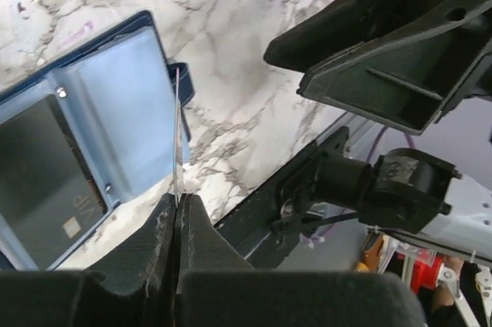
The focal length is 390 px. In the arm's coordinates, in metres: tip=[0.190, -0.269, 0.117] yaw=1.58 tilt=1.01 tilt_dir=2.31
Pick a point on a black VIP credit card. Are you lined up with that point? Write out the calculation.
Black VIP credit card: pixel (25, 162)
Going straight down, the gripper lands at: (50, 158)
Error right in the picture ≈ -0.014 m
Error up in the picture ≈ 0.001 m
Picture right, in the arm's axes = (cos(yaw), sin(yaw)) = (cos(1.58), sin(1.58)) = (-0.009, 1.000)
Picture up, in the arm's axes = (-sin(yaw), cos(yaw)) = (-1.000, -0.009)
Move = error right × picture right + error up × picture up = -0.014 × (-0.009, 1.000) + 0.001 × (-1.000, -0.009) = (-0.001, -0.014) m
Goal = tip + move = (0.190, -0.269) + (-0.001, -0.014) = (0.189, -0.283) m
Distance to move = √((-0.001)² + (-0.014)²) = 0.014 m
Lined up (within 0.02 m)? 0.014 < 0.02, so yes
